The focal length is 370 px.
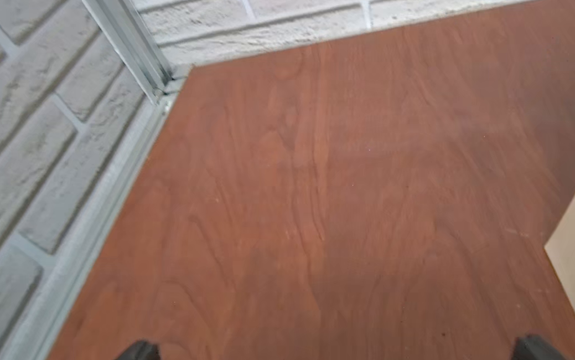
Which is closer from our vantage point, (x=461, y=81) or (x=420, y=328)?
(x=420, y=328)

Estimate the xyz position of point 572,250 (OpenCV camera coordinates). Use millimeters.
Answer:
(142, 33, 171)

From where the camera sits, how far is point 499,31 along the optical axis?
1.064ft

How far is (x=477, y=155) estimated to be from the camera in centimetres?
24.9

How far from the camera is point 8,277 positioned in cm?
34.2

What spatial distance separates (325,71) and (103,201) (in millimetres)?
243

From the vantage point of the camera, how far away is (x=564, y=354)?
166 mm

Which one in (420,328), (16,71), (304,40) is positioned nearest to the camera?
(420,328)

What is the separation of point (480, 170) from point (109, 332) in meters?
0.26

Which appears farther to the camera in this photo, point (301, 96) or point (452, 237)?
point (301, 96)

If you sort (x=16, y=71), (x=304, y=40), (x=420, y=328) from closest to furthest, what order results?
(x=420, y=328)
(x=16, y=71)
(x=304, y=40)

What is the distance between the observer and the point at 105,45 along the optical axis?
0.45 metres

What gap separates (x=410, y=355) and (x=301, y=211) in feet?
0.38

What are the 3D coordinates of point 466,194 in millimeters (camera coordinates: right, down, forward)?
(119, 9, 234)

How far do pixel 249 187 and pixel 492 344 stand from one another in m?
0.20

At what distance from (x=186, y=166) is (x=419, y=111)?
211 mm

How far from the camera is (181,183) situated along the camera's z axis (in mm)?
339

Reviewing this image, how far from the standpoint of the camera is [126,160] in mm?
410

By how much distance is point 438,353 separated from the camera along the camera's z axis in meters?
0.19

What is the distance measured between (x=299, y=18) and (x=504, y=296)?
0.36m

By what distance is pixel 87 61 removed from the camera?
0.42 m

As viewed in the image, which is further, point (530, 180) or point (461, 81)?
point (461, 81)

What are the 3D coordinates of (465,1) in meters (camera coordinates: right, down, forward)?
(0.203, -0.190, 0.383)
